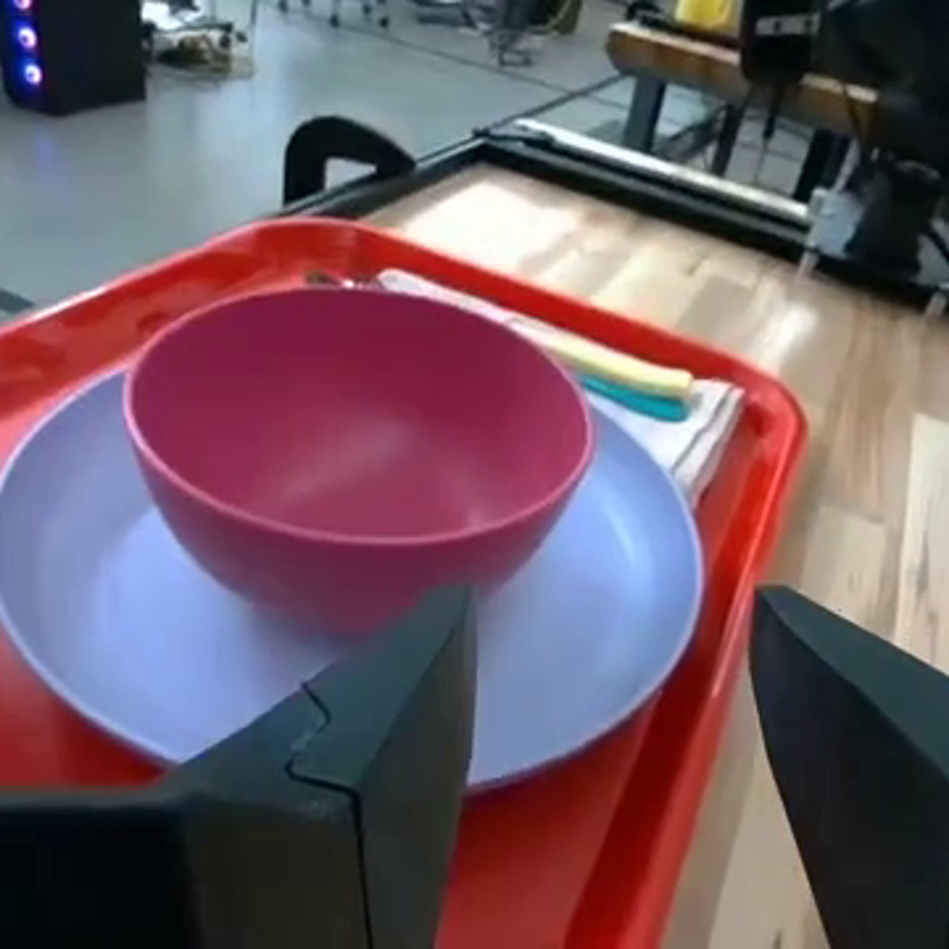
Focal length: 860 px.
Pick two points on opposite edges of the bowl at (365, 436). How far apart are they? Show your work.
True size ≈ 14.4 cm
Edges: (164, 515), (563, 370)
Apparent size = √((563 - 164)² + (515 - 370)²) = 425 px
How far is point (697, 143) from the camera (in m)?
2.421
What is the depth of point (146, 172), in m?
2.692
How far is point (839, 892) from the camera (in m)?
0.082
